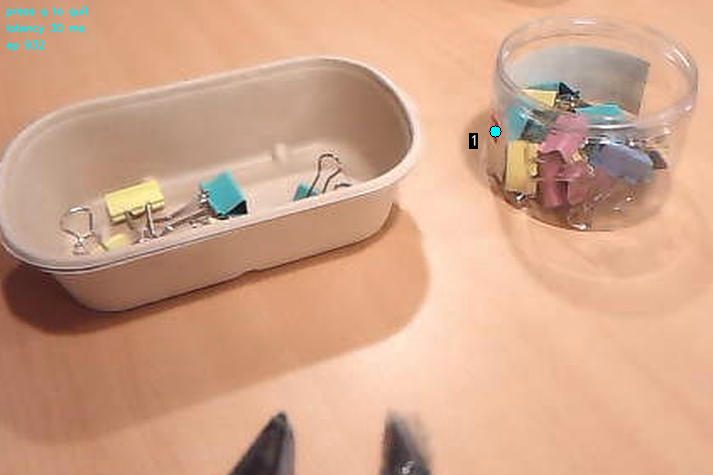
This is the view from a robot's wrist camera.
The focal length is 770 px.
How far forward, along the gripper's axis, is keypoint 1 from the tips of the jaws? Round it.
0.27 m
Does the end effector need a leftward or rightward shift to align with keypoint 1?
right
